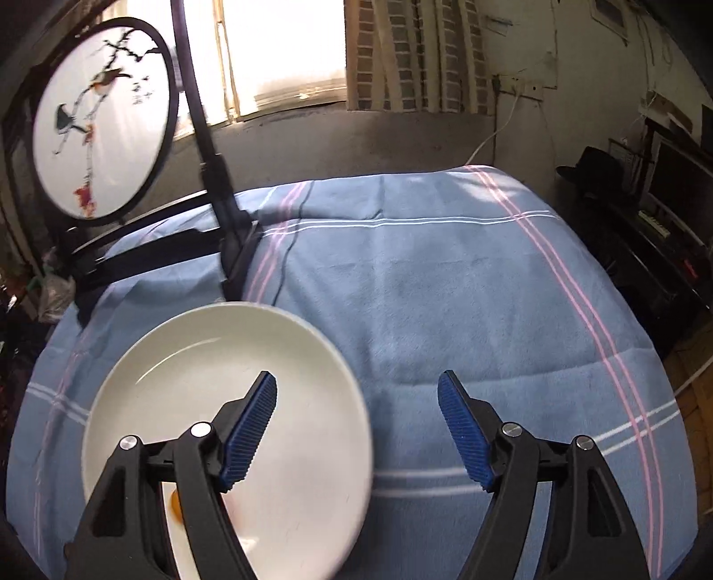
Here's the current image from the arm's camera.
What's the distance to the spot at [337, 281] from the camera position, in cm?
Roughly 28.5 cm.
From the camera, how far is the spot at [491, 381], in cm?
Around 18.6 cm.
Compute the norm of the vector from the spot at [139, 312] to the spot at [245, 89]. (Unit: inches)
I'd say 33.6 in.
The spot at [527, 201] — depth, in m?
About 0.347 m.
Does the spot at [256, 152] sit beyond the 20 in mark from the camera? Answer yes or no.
Yes
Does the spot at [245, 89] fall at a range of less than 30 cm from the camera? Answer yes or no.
No
